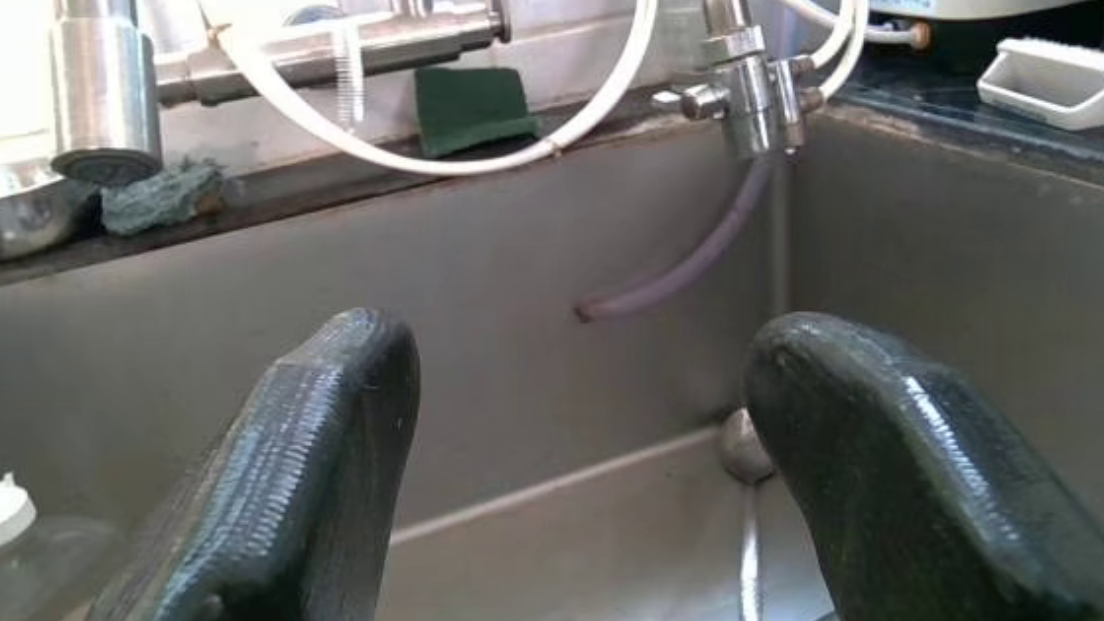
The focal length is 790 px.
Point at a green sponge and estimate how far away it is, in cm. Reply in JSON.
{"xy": [468, 105], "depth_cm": 44.6}
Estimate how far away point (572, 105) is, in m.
0.476
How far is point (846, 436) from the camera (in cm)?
7.9
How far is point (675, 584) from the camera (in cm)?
43.0
